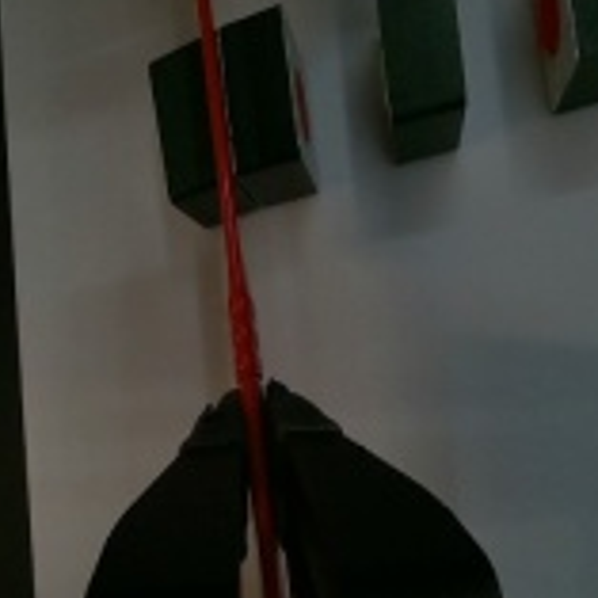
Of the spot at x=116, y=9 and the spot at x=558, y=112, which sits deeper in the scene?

the spot at x=116, y=9

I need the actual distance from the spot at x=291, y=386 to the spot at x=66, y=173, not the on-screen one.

around 11.9 cm

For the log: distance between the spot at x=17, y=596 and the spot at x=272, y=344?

around 13.8 cm

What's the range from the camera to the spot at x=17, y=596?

around 23.7 cm

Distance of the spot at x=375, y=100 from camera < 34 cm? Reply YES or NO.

YES

